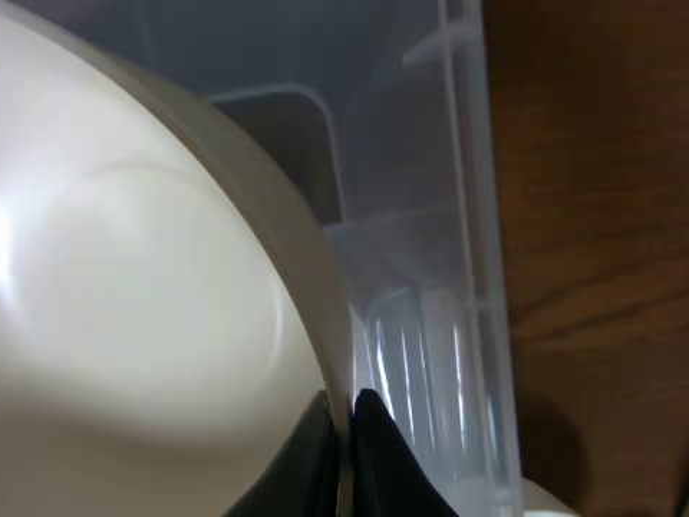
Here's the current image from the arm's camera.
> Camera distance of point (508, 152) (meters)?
0.235 meters.
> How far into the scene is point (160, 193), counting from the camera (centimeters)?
13.2 centimeters.
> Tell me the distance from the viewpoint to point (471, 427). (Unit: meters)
0.262 meters.
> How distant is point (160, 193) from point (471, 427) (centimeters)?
21.3 centimeters.
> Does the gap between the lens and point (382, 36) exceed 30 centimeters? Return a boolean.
False
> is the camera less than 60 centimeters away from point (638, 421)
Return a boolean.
True
